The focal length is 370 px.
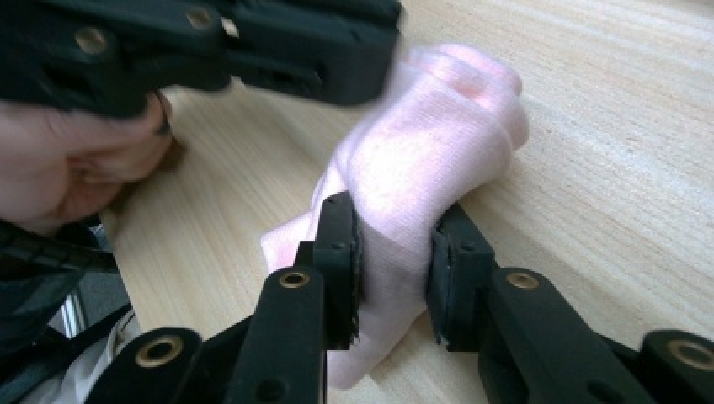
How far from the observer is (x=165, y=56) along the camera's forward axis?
8.8 cm

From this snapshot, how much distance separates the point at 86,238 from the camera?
180 mm

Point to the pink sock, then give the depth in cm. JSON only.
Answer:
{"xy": [421, 159], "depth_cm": 7.7}

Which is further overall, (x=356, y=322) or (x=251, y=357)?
(x=356, y=322)

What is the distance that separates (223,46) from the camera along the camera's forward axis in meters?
0.091

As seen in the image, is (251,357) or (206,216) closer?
(251,357)

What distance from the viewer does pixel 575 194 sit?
10.2cm

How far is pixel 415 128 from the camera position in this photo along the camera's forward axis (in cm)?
7.8

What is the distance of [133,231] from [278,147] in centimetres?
9.0

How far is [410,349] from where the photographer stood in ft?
0.354

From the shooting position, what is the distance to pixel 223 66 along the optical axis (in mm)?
96

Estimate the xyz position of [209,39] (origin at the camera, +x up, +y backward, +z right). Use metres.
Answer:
(0.038, -0.085, -0.034)

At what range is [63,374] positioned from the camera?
24.1 centimetres

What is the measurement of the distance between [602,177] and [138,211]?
0.650ft

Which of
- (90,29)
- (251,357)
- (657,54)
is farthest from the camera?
(657,54)

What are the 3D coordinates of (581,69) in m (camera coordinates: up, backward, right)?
(0.041, -0.112, 0.070)

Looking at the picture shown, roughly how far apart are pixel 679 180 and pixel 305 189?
115mm

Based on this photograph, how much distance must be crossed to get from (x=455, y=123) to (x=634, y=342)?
6.8 cm
